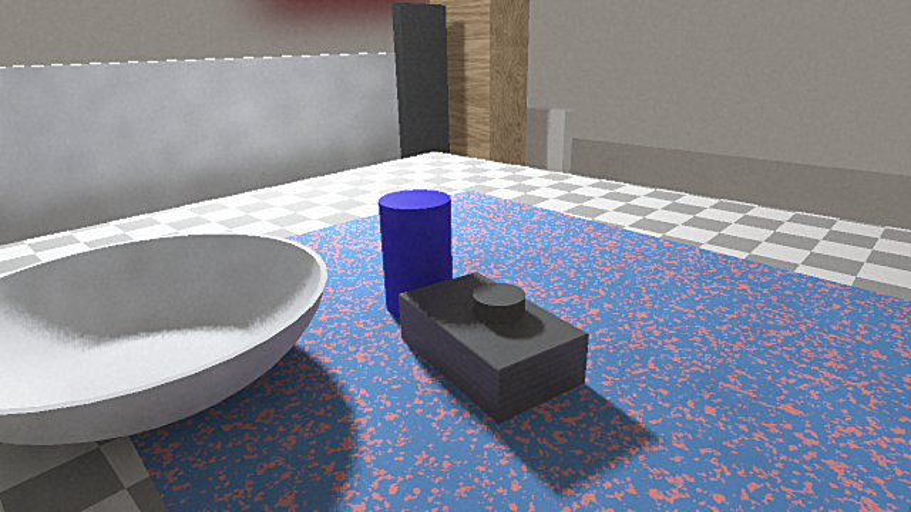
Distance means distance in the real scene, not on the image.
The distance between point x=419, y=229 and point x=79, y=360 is 185 millimetres.
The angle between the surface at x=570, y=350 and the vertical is 1 deg.
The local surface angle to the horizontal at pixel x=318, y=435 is 0 deg.
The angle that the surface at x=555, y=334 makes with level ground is 0 deg.
